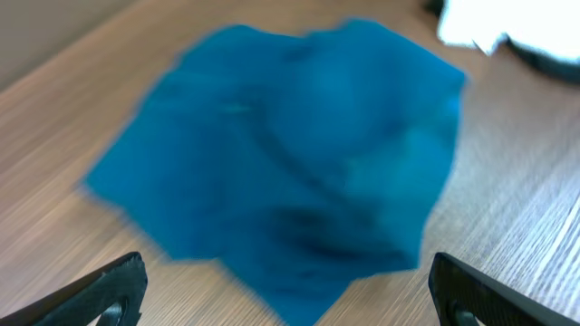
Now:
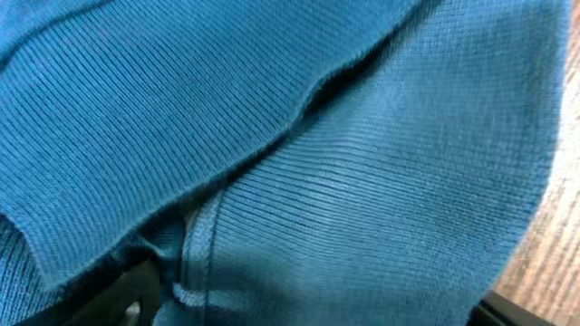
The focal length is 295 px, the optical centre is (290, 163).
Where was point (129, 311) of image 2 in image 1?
on the gripper
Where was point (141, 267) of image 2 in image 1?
on the gripper
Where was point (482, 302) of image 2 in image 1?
on the gripper
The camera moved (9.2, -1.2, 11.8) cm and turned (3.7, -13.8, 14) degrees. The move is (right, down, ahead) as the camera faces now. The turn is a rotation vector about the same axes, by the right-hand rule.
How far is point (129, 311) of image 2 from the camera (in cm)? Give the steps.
In image 1: it moves with the camera, so can't triangulate
Depth by eye: about 8.0 cm
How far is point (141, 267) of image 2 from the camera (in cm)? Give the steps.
In image 1: it moves with the camera, so can't triangulate
Depth by eye: about 8.3 cm
